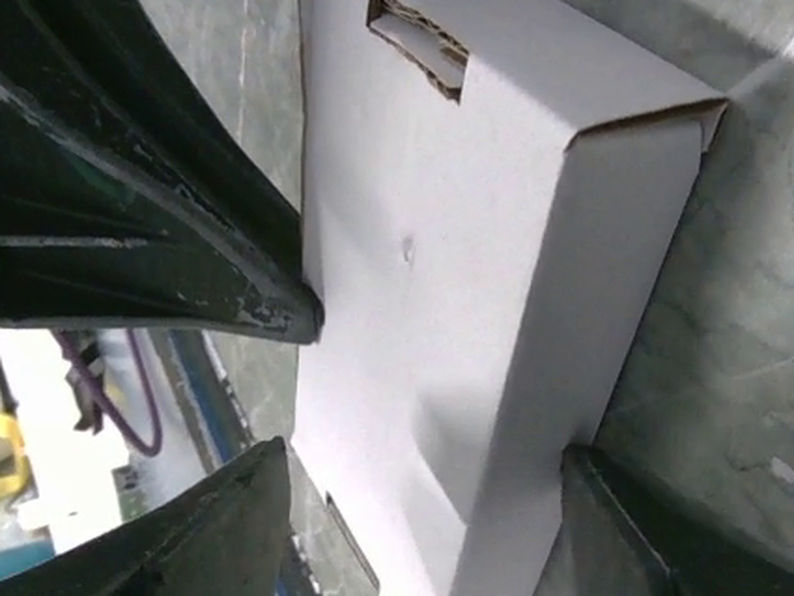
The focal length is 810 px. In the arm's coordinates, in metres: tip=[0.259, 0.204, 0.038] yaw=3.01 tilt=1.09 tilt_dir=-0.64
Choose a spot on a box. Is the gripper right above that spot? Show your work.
Box: at (505, 133)
Spot straight below the gripper: (432, 458)
Error right in the image ≈ 0.022 m
Error up in the image ≈ 0.061 m
Image right, in the arm's axes = (cos(yaw), sin(yaw)) = (cos(3.01), sin(3.01)) = (-0.991, 0.131)
Image up, in the arm's axes = (-sin(yaw), cos(yaw)) = (-0.131, -0.991)
Move = error right * image right + error up * image up = 0.022 * (-0.991, 0.131) + 0.061 * (-0.131, -0.991) = (-0.030, -0.058) m
Target = tip + move = (0.259, 0.204) + (-0.030, -0.058) = (0.229, 0.146) m
Length of the move = sqrt((-0.030)^2 + (-0.058)^2) = 0.065 m
Lined up (within 0.02 m)? 0.065 >= 0.02, so no
